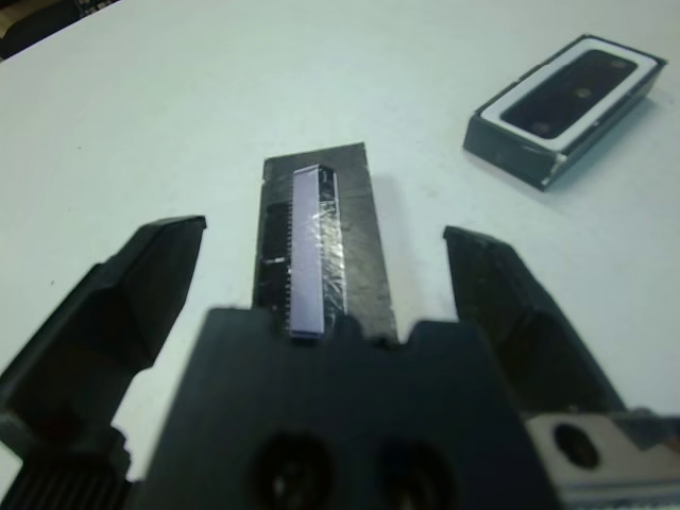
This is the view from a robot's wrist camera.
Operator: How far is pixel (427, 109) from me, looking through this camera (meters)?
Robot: 0.200 m.
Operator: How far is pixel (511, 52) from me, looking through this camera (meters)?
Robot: 0.216 m.
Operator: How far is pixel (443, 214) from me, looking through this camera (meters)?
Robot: 0.158 m.
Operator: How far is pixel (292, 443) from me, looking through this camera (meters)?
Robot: 0.041 m.
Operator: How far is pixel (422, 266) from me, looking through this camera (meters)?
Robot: 0.145 m.
